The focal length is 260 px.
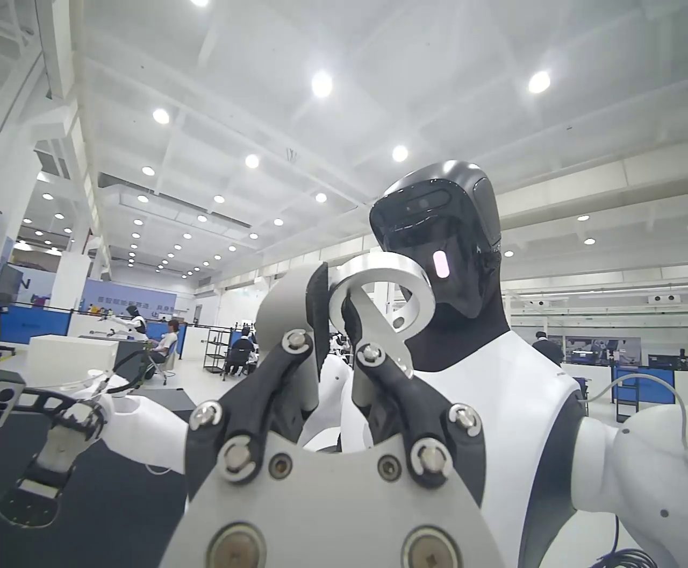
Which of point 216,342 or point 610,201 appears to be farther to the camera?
point 216,342

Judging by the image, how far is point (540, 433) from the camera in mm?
232

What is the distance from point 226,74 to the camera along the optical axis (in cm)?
355.1

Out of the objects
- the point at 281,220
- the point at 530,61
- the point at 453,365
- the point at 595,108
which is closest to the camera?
the point at 453,365

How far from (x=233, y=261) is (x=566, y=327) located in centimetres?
951.4

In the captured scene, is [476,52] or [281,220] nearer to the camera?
[476,52]

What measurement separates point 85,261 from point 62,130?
10.711 feet

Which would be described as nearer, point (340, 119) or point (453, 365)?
point (453, 365)

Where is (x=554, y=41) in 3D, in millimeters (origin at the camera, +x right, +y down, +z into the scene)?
(2660, -2977, 2718)

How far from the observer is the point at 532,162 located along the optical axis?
4.282 m

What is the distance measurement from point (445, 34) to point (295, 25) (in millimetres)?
1843

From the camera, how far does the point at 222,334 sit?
6492 mm

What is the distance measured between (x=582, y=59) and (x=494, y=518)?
5.016 m

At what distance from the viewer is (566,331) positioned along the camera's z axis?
6.101 meters

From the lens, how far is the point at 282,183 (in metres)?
5.697

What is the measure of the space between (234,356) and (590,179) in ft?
24.302

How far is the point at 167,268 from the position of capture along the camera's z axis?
301.76 inches

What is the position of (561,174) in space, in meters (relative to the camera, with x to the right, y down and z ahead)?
(3.976, -1.991, 4.256)

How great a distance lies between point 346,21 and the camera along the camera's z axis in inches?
114.69

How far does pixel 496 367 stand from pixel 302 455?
31.1 centimetres

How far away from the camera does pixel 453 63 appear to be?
10.445 ft

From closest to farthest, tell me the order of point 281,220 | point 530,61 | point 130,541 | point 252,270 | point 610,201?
point 130,541, point 530,61, point 610,201, point 281,220, point 252,270

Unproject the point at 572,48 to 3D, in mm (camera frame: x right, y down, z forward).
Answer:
(2914, -2937, 2723)
